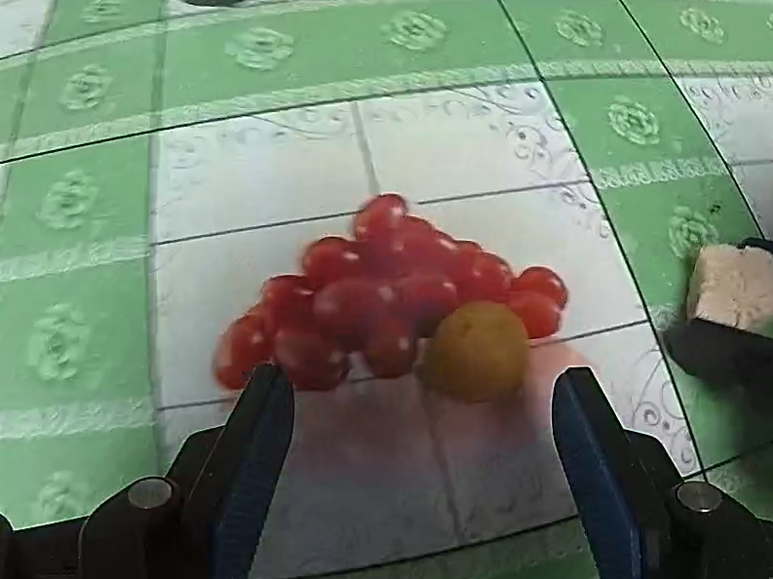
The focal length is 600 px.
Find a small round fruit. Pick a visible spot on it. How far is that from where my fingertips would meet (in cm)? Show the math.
Where the fingertips would meet: at (420, 395), depth ~ 13.1 cm
Small round fruit: at (479, 351), depth ~ 13.5 cm
Forward = object depth - fingertip depth = 13.5 - 13.1 = 0.4 cm
Right of the fingertips ~ 1.3 cm
Down from the fingertips ~ -0.9 cm
Distance = sqrt(forward**2 + right**2 + down**2) = sqrt(0.4**2 + 1.3**2 + (-0.9)**2) = 1.6 cm
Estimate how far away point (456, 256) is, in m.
0.168
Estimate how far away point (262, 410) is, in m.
0.100
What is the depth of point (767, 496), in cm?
13.7
